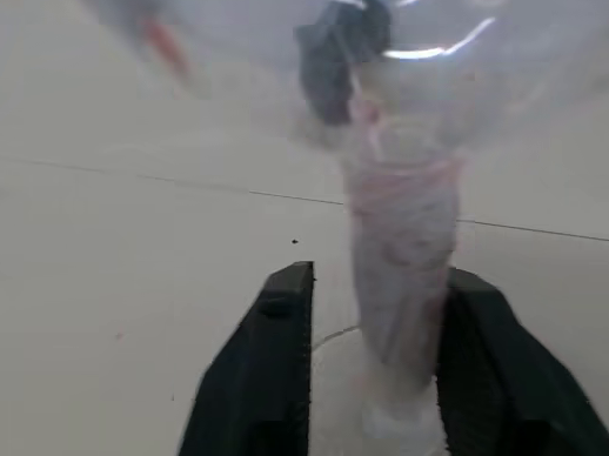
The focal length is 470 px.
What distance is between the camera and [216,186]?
0.21 m

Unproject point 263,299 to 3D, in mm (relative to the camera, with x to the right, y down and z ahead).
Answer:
(-7, 12, 76)

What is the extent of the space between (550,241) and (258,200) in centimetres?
11.6

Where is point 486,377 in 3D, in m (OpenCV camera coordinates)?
(0.026, 0.021, 0.064)

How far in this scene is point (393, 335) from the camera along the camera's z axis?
0.278 ft

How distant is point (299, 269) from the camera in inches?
3.23

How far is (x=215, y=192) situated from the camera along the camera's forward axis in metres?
0.21

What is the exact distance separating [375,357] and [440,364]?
0.01 meters

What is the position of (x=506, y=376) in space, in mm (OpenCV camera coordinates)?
(28, 20, 62)

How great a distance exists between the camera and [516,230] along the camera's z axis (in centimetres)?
16.4

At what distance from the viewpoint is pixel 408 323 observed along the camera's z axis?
0.263 feet

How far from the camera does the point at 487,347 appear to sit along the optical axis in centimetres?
6.6

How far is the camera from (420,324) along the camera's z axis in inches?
3.12

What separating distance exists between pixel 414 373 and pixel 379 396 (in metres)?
0.01

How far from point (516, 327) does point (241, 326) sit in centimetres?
4.2

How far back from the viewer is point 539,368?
6.3 cm
